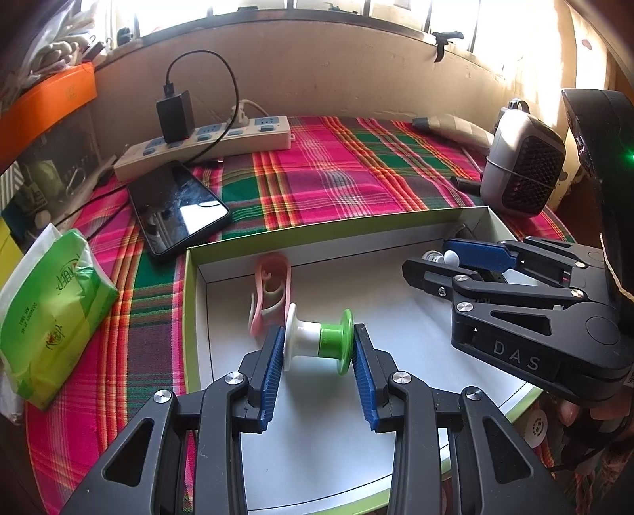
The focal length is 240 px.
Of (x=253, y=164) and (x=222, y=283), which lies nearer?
(x=222, y=283)

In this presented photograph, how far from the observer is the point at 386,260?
174 mm

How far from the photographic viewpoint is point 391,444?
0.100 m

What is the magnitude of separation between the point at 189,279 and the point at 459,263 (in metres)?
0.170

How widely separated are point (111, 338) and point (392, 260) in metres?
0.213

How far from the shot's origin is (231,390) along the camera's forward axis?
72 mm

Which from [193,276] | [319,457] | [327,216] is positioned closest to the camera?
[319,457]

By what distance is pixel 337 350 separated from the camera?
0.108 meters

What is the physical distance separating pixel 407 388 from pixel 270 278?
9.6cm

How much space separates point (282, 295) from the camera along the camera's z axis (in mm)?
135

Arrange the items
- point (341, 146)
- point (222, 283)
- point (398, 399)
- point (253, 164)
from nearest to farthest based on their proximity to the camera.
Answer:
1. point (398, 399)
2. point (222, 283)
3. point (253, 164)
4. point (341, 146)

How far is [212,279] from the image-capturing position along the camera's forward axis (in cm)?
15.0

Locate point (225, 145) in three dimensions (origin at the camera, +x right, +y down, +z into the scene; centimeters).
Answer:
(-11.2, -15.3, 25.8)

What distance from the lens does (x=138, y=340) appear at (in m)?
0.125

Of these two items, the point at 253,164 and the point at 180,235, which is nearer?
the point at 180,235

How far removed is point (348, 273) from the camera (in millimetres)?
164

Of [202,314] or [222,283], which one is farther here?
[222,283]

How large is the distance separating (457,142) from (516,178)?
0.223m

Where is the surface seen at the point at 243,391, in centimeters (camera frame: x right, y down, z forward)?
(-2.5, 4.2, 7.5)

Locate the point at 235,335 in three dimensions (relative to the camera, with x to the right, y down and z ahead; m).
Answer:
(-0.047, 0.039, 0.133)

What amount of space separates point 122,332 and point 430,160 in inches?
15.97

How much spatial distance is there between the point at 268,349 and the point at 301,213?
5.16 inches

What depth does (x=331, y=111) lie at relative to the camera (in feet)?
1.330
